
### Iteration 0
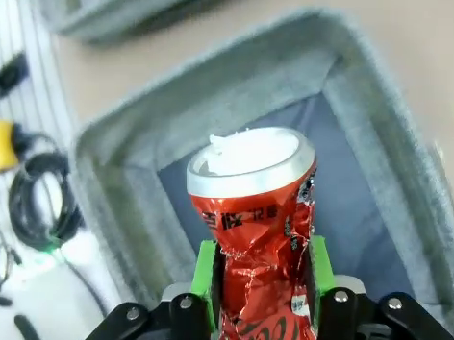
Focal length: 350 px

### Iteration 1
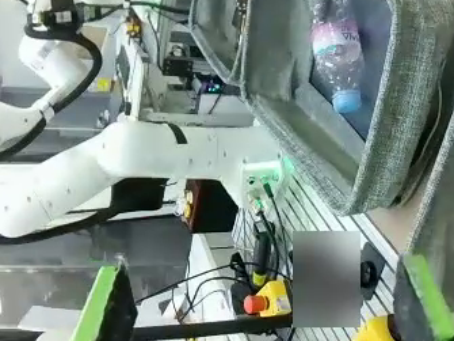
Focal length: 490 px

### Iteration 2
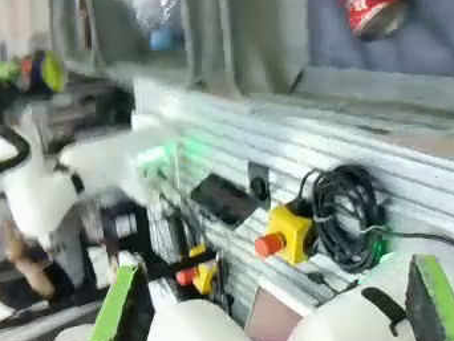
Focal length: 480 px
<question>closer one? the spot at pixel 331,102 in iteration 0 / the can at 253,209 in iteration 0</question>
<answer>the can at 253,209 in iteration 0</answer>
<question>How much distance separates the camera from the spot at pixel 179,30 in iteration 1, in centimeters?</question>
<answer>approx. 245.9 centimetres</answer>
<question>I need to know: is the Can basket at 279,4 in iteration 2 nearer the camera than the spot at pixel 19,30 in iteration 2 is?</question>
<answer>yes</answer>
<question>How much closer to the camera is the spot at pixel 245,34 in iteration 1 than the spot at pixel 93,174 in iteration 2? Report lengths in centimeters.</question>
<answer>50.7 centimetres</answer>
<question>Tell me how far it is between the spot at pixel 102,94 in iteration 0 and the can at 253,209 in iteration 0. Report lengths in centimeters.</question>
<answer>approx. 25.6 centimetres</answer>
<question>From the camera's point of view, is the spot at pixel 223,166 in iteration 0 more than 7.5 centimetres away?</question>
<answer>yes</answer>
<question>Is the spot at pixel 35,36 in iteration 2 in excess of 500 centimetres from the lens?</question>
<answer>no</answer>
